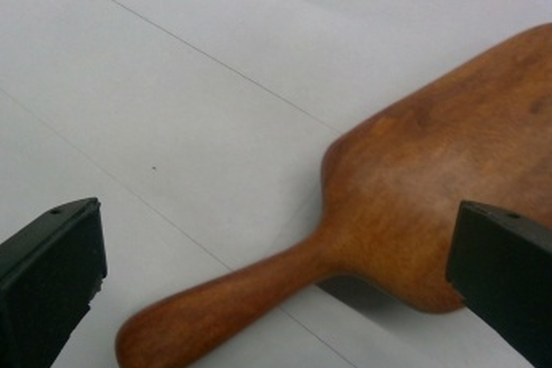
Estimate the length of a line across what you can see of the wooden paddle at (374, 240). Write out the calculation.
Real span ~ 6.8 cm
Edge pixels: (327, 151), (409, 304)
Span in pixels = sqrt((409 - 327)**2 + (304 - 151)**2) = 174 px
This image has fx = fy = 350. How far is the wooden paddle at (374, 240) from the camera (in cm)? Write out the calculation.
Distance = focal length * real span / span in pixels = 350 * 6.8 / 174 = 13.7 cm
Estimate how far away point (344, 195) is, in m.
0.140
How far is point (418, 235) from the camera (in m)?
0.128
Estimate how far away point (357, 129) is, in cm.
15.2
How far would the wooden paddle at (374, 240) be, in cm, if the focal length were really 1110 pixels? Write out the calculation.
Distance = focal length * real span / span in pixels = 1110 * 6.8 / 174 = 43.4 cm
